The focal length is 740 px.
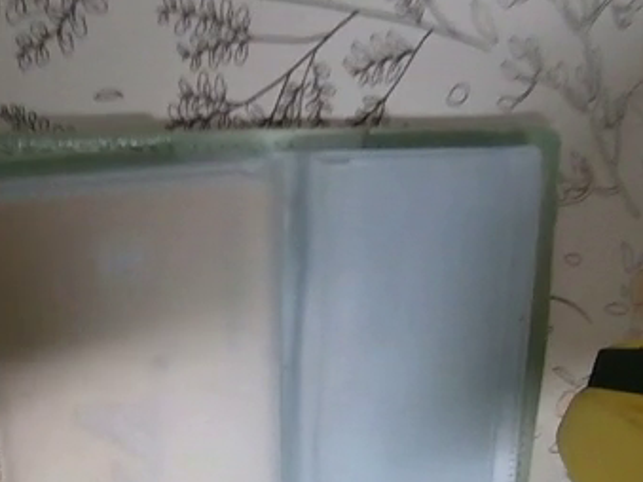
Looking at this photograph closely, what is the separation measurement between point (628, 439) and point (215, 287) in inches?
3.31

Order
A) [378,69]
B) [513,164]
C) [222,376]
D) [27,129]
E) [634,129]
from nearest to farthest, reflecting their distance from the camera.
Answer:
[27,129]
[222,376]
[378,69]
[513,164]
[634,129]

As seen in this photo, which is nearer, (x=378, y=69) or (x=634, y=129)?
(x=378, y=69)

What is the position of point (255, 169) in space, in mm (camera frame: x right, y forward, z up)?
(-12, 138, 13)

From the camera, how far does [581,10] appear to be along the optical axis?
0.194 m

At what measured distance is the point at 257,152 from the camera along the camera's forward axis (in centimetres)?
14.0

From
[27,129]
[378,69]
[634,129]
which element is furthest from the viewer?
[634,129]

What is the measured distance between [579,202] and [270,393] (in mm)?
105

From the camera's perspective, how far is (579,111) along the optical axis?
19.9 cm

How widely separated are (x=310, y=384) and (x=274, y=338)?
0.014 meters

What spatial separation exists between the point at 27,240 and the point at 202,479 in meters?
0.057

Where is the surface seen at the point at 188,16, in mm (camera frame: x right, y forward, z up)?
(-24, 133, 40)

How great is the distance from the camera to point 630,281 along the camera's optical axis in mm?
223

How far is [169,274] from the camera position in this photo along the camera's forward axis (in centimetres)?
13.0

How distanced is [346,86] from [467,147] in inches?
1.44

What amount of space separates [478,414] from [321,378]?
0.053 m

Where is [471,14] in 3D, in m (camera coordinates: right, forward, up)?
(0.032, 0.173, 0.050)

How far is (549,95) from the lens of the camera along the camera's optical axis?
0.628ft

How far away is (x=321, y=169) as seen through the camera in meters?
0.147

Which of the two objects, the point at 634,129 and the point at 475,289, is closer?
the point at 475,289

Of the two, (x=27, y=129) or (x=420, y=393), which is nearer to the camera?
(x=27, y=129)

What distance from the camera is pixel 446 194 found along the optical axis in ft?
0.554

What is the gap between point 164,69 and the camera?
0.131 metres
